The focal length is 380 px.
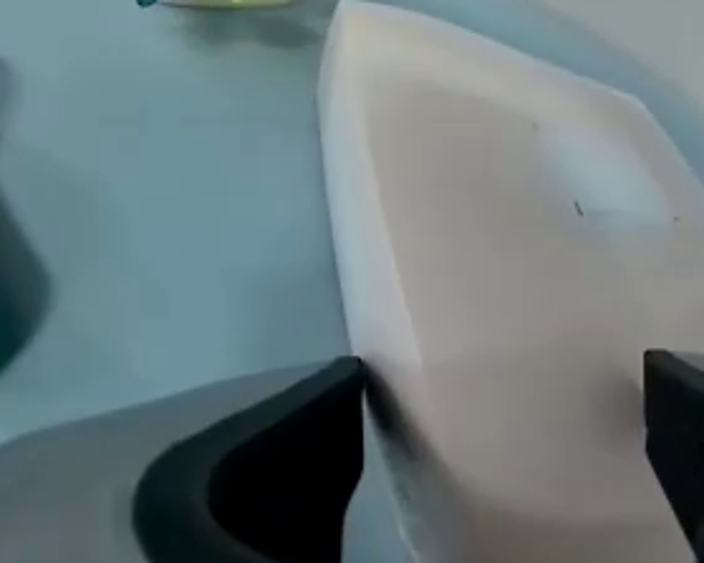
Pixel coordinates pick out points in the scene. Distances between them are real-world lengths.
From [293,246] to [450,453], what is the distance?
0.108 meters

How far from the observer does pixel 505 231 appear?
10.0 cm

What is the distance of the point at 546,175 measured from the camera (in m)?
0.108

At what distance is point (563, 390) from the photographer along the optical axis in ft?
0.292

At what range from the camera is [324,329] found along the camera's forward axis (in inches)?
6.03

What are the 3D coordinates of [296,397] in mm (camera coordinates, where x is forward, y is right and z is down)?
(79, -11, 22)

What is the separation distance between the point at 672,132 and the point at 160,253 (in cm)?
54.4

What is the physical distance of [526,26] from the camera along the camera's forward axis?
1.110 feet

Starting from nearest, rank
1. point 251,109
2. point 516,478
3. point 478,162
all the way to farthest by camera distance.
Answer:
point 516,478
point 478,162
point 251,109

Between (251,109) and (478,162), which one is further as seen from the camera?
(251,109)

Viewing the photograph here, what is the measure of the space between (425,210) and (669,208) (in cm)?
10.7

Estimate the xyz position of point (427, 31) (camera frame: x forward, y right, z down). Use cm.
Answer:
(12.1, 2.3, -9.2)

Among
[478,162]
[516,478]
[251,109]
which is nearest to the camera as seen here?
[516,478]

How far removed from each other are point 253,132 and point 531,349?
15.7 centimetres

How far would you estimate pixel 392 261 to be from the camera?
95 mm

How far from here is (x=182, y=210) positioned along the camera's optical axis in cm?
15.6

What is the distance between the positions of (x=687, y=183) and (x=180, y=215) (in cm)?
22.4

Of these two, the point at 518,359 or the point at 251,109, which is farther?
the point at 251,109

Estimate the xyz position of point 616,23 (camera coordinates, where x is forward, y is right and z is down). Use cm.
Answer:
(39.7, 39.5, -39.7)

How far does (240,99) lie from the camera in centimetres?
18.6

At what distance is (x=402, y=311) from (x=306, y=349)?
6.7 cm

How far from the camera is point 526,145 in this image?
11.1cm

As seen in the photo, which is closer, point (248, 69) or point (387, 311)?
point (387, 311)
